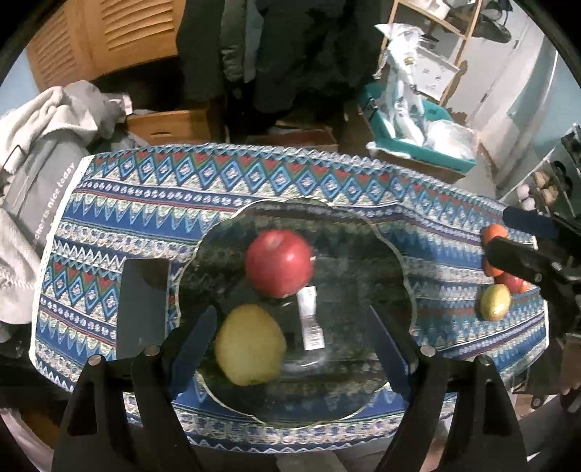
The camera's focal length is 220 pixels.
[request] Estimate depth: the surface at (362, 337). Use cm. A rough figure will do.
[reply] around 24 cm
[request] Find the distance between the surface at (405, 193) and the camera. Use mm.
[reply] around 301 mm
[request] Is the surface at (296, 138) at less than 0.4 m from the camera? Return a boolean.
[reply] false
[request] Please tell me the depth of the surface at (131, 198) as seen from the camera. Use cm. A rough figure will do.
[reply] around 27 cm
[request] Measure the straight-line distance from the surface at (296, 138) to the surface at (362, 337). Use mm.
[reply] around 650 mm
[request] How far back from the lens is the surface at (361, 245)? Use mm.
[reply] around 252 mm
